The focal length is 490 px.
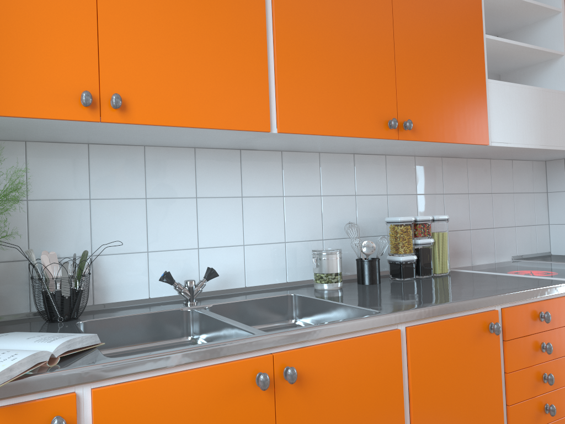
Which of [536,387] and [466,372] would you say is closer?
[466,372]

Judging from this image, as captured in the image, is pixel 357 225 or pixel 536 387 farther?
pixel 357 225

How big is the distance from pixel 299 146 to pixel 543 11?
4.96 feet

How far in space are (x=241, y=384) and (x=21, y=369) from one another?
0.46 m

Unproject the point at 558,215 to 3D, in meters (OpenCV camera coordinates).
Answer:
(1.67, 0.05, 2.81)

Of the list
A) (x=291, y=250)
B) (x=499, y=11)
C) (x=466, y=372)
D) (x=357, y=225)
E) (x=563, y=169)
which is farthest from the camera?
(x=563, y=169)

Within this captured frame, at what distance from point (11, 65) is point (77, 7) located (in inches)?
9.1

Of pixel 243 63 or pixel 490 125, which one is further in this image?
pixel 490 125

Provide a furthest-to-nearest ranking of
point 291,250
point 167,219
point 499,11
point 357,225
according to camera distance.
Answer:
point 499,11 → point 357,225 → point 291,250 → point 167,219

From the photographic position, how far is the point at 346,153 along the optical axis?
2.15 m

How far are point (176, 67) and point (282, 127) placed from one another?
0.38m

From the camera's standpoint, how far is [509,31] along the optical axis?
263cm

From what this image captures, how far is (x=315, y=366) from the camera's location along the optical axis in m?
1.22

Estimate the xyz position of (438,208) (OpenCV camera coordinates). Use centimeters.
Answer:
(84, 1, 242)

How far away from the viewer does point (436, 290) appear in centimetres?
171

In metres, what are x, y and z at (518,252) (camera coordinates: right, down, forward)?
(1.39, 0.25, 2.71)

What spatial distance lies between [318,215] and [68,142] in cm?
101

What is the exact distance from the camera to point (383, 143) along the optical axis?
6.25 ft

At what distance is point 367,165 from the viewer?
86.9 inches

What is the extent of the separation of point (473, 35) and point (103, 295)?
1783mm

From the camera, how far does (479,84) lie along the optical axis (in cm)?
206

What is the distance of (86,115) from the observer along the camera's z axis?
4.19 ft

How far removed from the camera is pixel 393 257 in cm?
204
